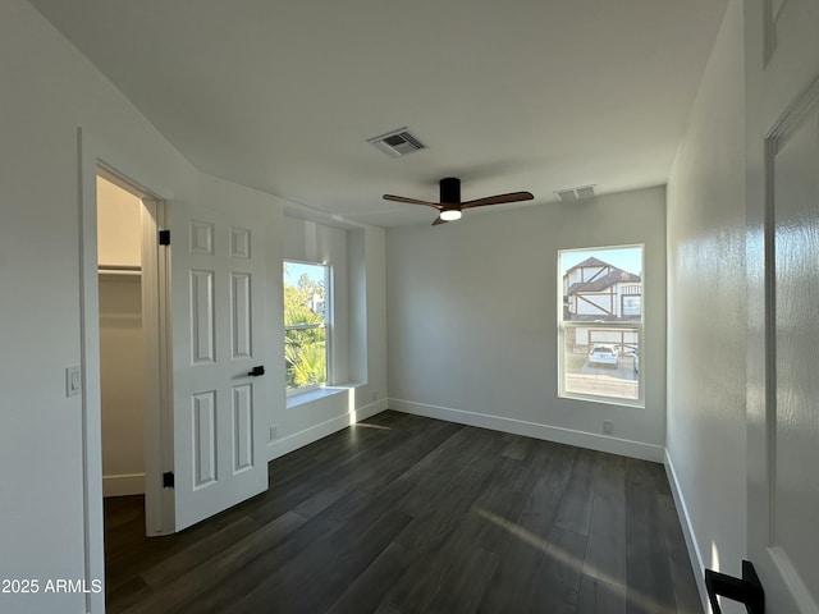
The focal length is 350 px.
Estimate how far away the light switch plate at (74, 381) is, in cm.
146.9
